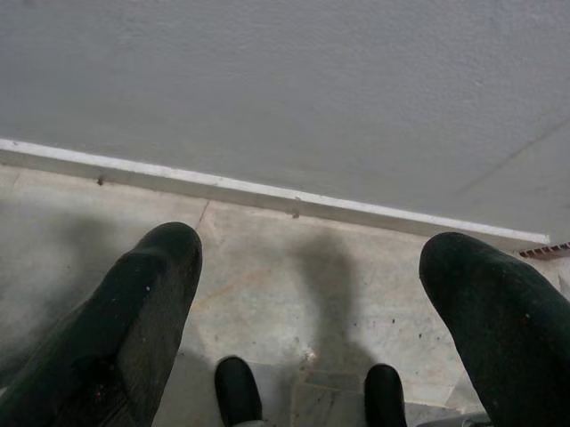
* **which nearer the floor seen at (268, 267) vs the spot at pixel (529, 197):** The spot at pixel (529, 197).
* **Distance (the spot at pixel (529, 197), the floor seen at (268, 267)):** 0.448 metres.
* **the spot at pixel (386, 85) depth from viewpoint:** 0.335 metres.
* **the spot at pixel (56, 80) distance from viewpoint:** 0.406 metres.
